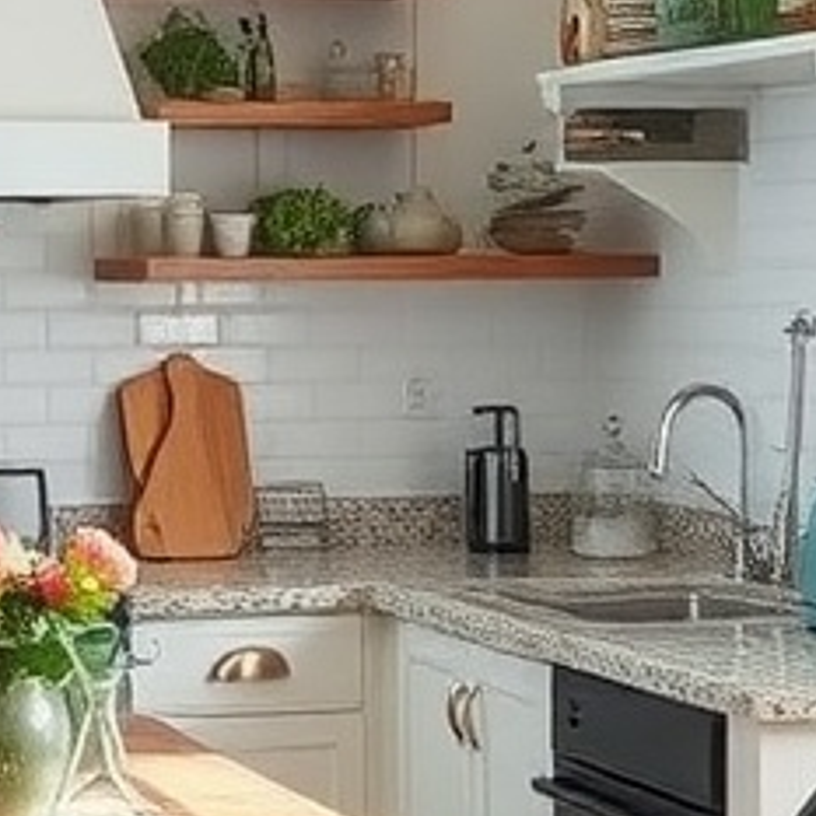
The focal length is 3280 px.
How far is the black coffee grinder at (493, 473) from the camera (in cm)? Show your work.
Edge pixels: (493, 403), (499, 561)
True size ≈ 29.7 cm
Size in pixels = √((499 − 493)² + (561 − 403)²) = 158 px
Distance = focal length × true size ÷ size in pixels = 3280 × 29.7 ÷ 158 = 616.6 cm
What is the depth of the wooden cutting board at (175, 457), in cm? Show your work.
Edge pixels: (175, 352), (194, 563)
True size ≈ 40.3 cm
Size in pixels = √((194 − 175)² + (563 − 352)²) = 212 px
Distance = focal length × true size ÷ size in pixels = 3280 × 40.3 ÷ 212 = 623.5 cm
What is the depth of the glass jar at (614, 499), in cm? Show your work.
Edge pixels: (611, 415), (611, 565)
True size ≈ 27.9 cm
Size in pixels = 565 − 415 = 150 px
Distance = focal length × true size ÷ size in pixels = 3280 × 27.9 ÷ 150 = 610.1 cm
